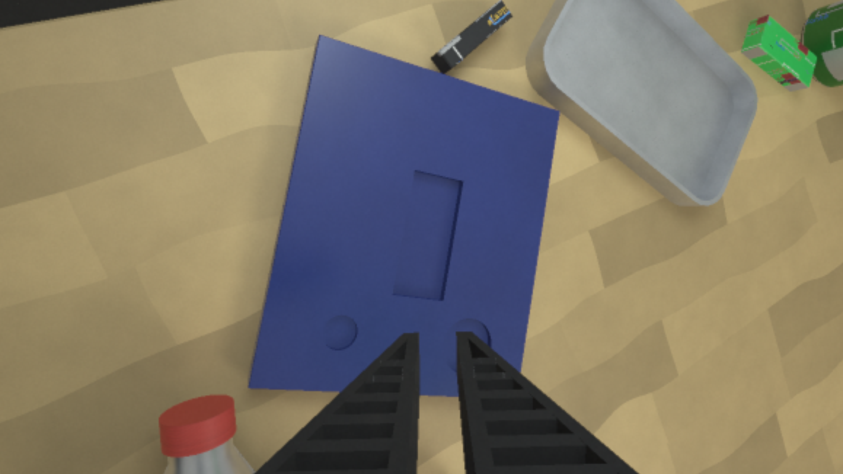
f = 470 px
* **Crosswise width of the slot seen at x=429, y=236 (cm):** 3.2
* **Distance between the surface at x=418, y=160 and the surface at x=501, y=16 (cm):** 10.7
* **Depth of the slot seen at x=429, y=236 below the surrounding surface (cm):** 0.5
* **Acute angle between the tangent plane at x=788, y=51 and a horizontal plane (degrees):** 0
